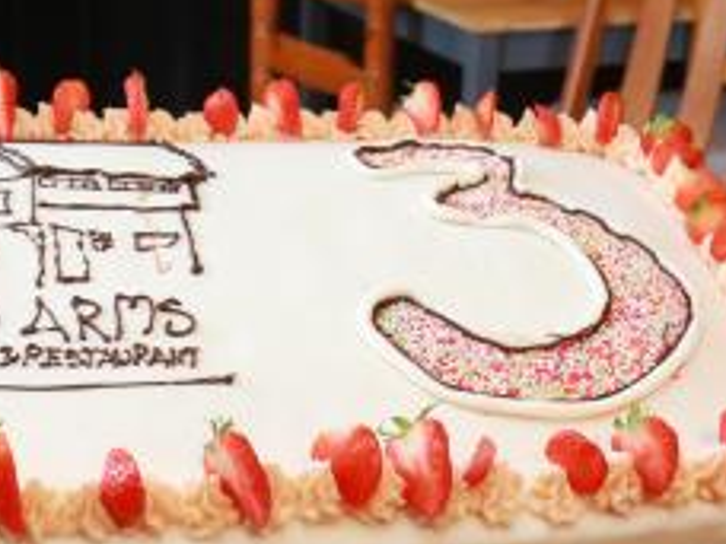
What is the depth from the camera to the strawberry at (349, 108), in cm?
140.0
